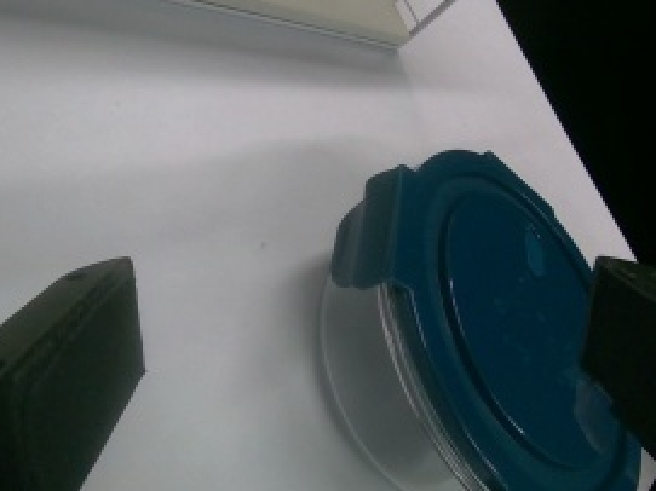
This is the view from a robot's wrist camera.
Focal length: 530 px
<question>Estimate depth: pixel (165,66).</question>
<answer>220 millimeters</answer>
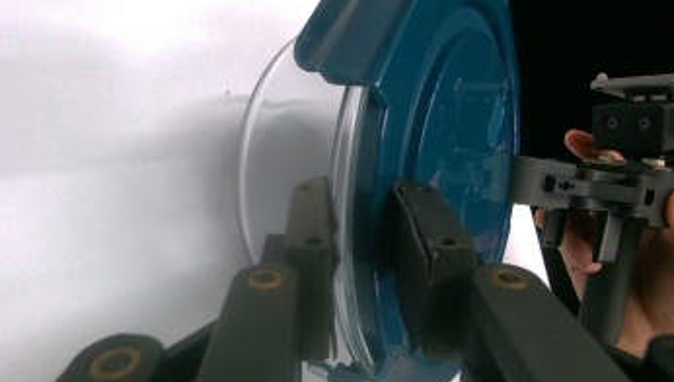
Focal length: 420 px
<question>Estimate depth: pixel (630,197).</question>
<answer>214 millimeters</answer>
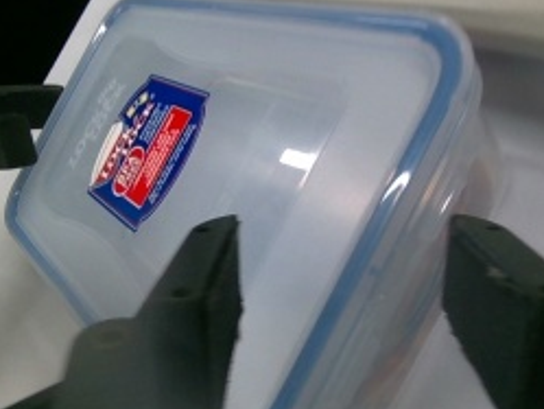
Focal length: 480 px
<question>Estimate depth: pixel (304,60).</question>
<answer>132 millimeters</answer>
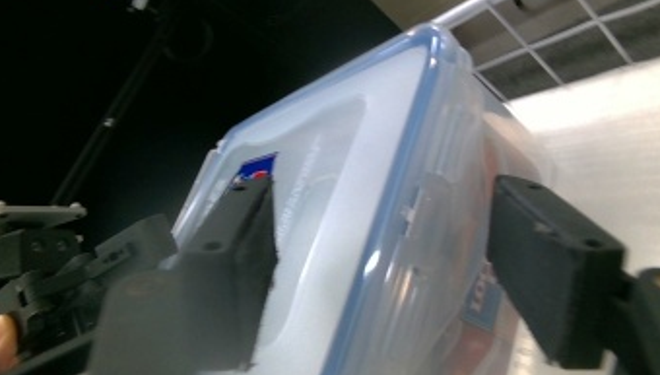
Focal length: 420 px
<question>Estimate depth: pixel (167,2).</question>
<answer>1386 millimeters</answer>
